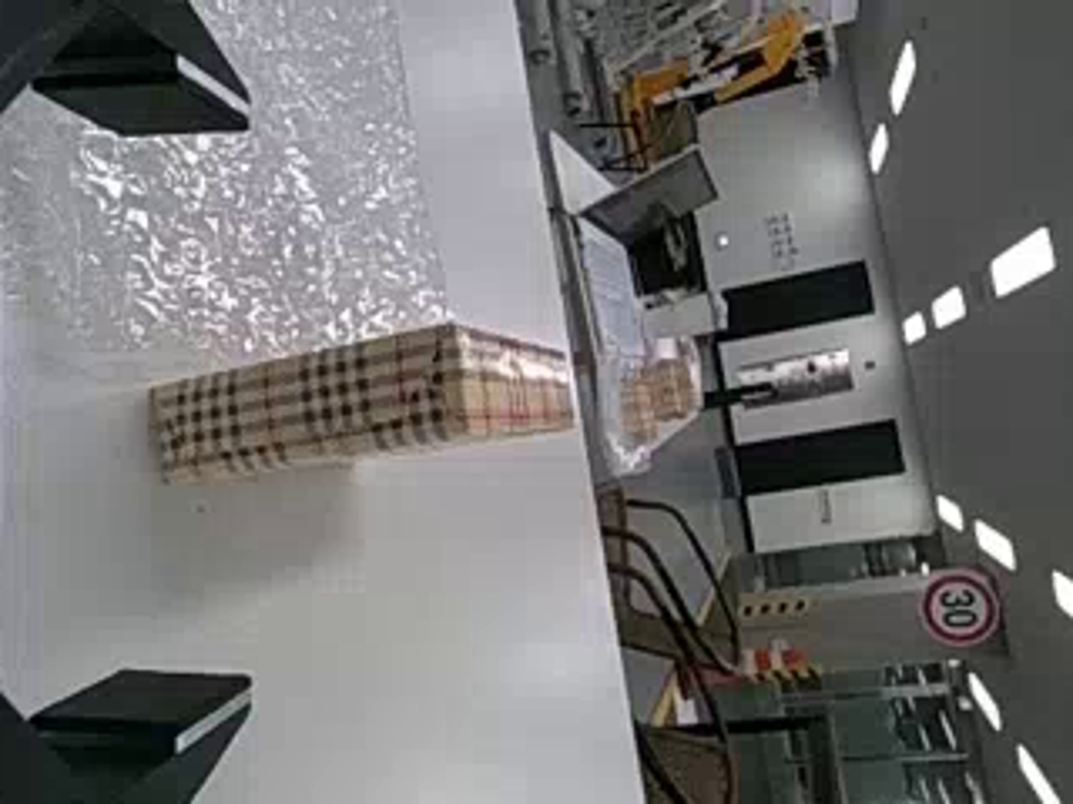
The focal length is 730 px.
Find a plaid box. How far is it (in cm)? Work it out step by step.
Position in the image: (350, 403)
Edges: (351, 348), (367, 454)
Apparent size = √((367 − 351)² + (454 − 348)²) = 107 px
True size ≈ 3.1 cm
Depth = focal length × true size / apparent size = 730 × 3.1 / 107 = 21.1 cm
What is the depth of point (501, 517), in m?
0.479
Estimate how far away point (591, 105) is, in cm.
495.5
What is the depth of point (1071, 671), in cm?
550.1
